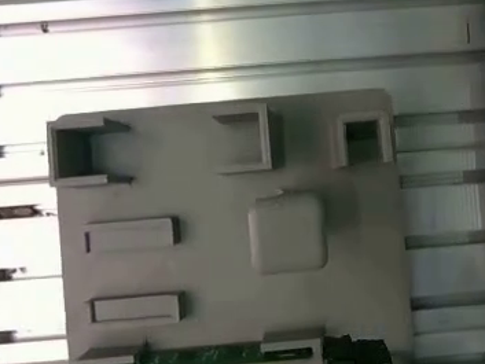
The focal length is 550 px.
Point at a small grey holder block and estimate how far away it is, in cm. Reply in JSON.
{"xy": [72, 136], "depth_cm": 32.5}
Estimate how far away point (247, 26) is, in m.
0.358
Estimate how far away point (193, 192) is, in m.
0.344
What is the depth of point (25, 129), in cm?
35.1
